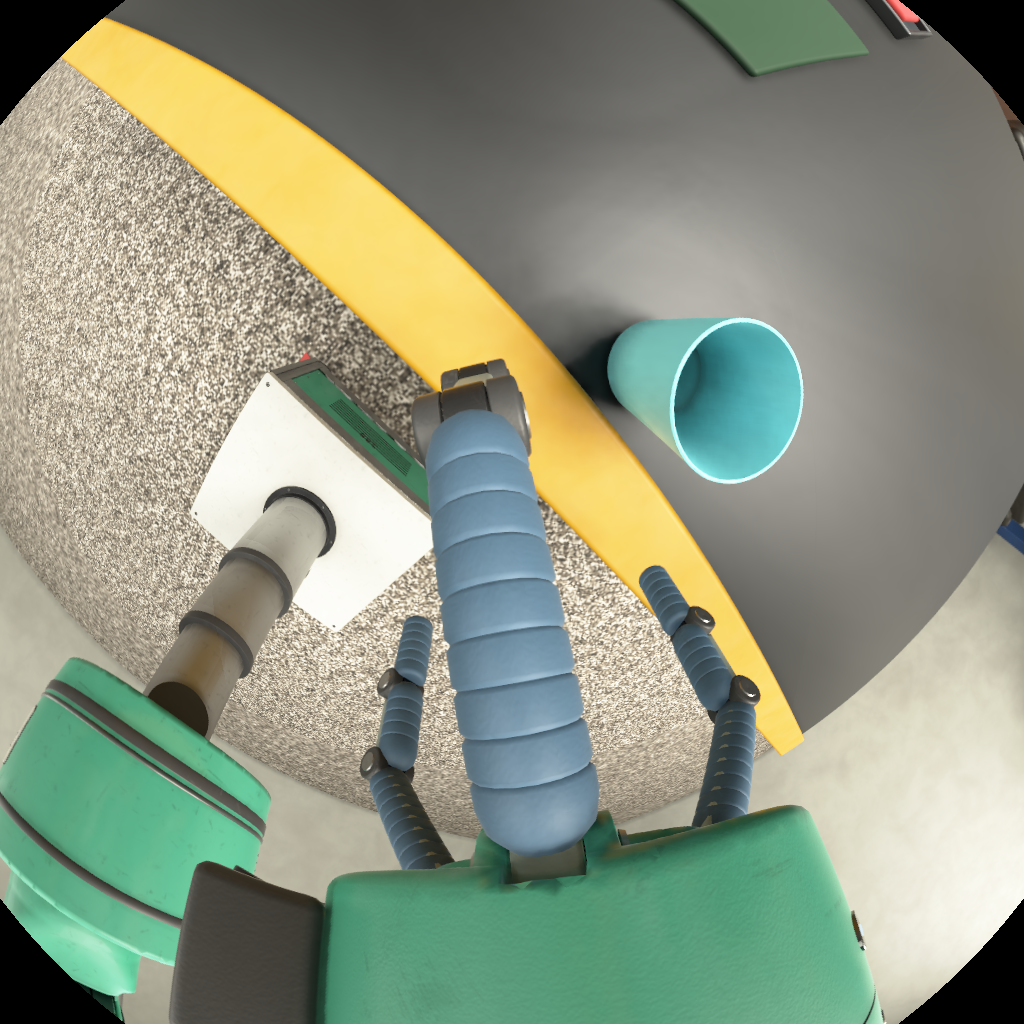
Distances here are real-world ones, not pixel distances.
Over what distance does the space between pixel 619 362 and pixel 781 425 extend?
0.278 ft

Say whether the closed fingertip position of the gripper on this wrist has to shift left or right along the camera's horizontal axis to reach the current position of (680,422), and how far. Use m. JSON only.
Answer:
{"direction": "right", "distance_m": 0.089}

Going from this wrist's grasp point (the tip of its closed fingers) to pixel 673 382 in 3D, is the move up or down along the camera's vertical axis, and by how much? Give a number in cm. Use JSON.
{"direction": "up", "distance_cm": 6.0}

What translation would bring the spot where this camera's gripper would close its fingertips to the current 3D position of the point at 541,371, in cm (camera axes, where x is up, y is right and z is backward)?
(8.9, 1.1, -1.7)

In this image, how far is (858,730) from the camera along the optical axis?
6.652ft

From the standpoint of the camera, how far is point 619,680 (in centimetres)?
167.4

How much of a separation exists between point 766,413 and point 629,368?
68mm

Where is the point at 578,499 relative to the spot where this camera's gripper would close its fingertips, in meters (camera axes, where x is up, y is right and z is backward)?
(0.023, 0.036, -0.054)

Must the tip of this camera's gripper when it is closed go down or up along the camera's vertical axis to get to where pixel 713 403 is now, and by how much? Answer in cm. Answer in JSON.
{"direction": "up", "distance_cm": 7.4}

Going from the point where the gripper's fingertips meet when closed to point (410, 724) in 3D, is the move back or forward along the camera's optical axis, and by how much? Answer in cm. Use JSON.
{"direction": "back", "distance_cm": 3.9}

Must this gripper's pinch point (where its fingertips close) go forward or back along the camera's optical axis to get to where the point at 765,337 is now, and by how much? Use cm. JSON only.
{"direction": "back", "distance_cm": 5.5}

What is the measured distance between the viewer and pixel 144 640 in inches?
57.02

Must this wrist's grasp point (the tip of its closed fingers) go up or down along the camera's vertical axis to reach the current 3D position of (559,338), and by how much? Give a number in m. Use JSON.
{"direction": "up", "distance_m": 0.109}

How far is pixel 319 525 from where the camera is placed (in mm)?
780

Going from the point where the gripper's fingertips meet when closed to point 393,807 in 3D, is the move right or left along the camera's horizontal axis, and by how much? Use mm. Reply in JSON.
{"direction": "left", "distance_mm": 43}

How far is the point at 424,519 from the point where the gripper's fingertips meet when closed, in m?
0.692

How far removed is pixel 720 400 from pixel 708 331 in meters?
0.082

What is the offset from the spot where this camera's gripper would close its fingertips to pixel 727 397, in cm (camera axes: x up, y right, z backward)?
(7.5, 10.8, 0.1)

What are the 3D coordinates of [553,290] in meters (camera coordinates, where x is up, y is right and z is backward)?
(0.117, 0.022, -0.181)

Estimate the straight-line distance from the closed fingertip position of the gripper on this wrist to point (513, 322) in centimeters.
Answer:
11.1
